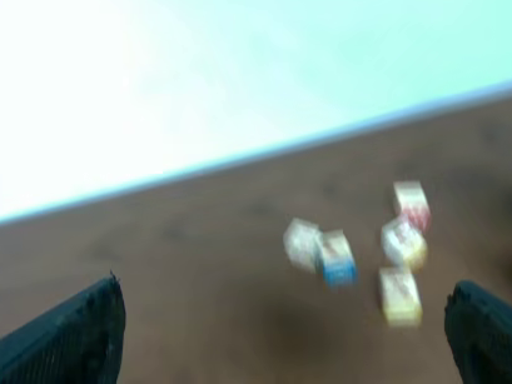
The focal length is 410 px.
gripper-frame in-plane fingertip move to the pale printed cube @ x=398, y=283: 11.1 cm to the right, 20.8 cm down
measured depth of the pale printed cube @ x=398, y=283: 39.3 cm
